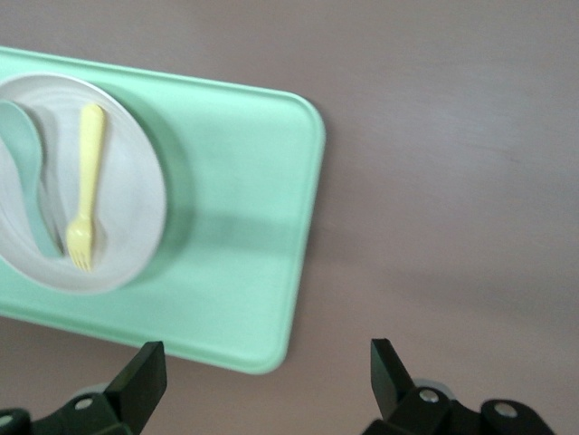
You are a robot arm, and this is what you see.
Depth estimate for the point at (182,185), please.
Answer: Around 31.8 cm
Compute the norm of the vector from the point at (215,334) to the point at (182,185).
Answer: Around 15.2 cm
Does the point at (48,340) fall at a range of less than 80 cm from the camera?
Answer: Yes
